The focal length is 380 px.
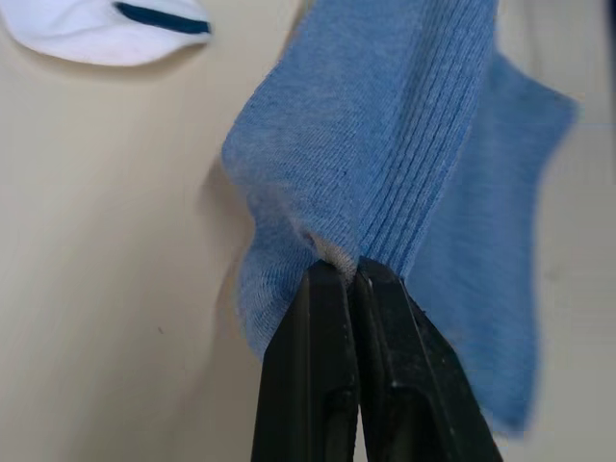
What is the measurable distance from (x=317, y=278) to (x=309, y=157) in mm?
40

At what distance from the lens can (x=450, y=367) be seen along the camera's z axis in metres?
0.063

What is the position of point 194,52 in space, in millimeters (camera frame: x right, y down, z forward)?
(-53, -84, 180)

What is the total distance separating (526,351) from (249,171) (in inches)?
4.93

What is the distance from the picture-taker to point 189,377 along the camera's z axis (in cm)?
12.4

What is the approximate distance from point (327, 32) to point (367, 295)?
0.386ft

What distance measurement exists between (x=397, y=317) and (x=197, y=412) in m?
0.084

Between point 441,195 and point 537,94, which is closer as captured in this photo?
point 441,195

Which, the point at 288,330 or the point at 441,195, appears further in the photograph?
the point at 441,195

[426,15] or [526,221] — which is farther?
[526,221]

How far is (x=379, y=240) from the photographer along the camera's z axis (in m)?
0.102

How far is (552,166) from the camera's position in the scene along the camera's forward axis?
0.648 ft

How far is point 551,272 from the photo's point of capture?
0.168m

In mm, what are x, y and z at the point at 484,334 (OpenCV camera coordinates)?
(66, 39, 142)

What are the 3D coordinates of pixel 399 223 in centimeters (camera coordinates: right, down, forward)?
(2.5, -0.2, 10.5)

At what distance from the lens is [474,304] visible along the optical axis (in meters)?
0.145

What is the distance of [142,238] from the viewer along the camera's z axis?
14.0 centimetres

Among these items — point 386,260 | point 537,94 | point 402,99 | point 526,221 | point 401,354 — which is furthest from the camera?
point 537,94

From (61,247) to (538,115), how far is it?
236mm

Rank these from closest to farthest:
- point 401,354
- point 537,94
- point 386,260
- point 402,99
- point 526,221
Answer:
point 401,354 → point 386,260 → point 402,99 → point 526,221 → point 537,94

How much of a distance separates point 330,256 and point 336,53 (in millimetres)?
87

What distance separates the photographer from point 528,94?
21.3 centimetres

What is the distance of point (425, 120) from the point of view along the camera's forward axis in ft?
0.389
